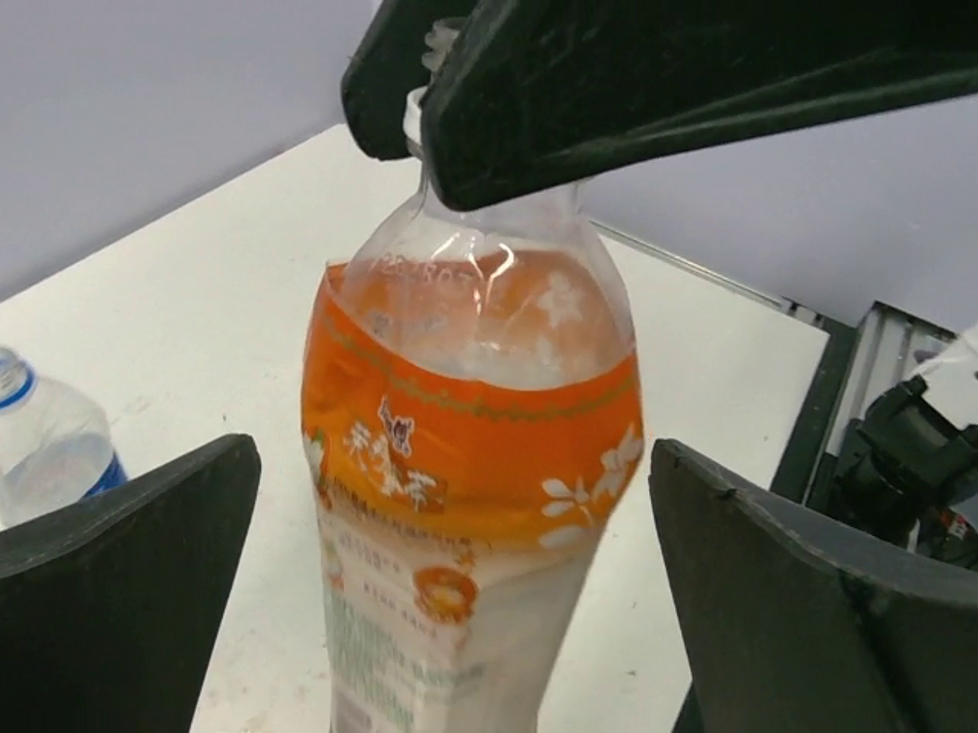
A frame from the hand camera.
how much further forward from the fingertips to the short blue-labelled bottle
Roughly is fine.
0.09 m or so.

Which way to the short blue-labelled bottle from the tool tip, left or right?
Hmm, left.

